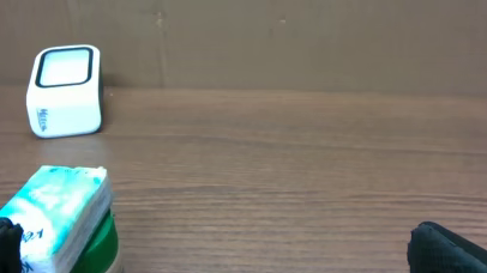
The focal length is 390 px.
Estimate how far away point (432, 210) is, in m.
0.370
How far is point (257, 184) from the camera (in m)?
0.410
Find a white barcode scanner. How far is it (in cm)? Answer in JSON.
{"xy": [64, 98], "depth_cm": 49.1}
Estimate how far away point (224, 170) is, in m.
0.436
